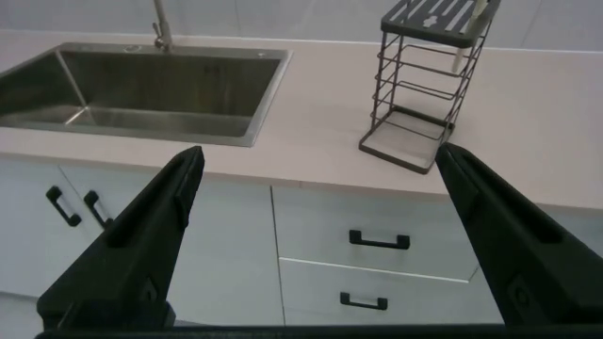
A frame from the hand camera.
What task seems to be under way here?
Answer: Unclear; the gripper is empty
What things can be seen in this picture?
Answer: A sink with a faucet, a pale countertop, a dark wire rack, white cabinets and drawers with black handles, and two black gripper fingers.
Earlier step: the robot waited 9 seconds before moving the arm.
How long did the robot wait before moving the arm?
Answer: The robot waited 9 seconds.
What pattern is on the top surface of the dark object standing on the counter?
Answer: Parallel slats with gaps
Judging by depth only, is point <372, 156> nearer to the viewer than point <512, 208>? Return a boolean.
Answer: false
